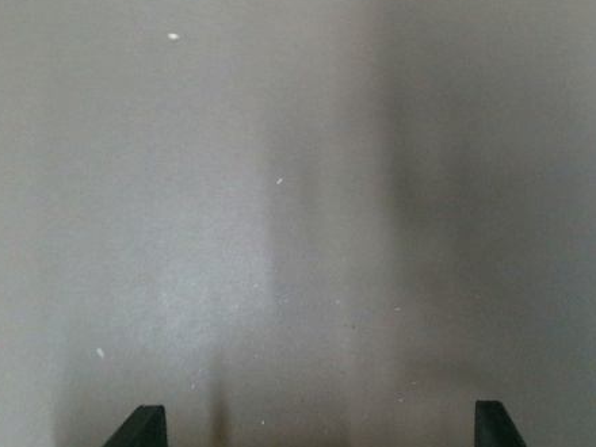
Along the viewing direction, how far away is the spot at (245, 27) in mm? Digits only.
314
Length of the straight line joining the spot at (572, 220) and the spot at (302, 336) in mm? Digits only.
180
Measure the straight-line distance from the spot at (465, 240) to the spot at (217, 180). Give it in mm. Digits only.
153
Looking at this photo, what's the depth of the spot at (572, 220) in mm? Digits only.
308
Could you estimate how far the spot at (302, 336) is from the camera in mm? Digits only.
315
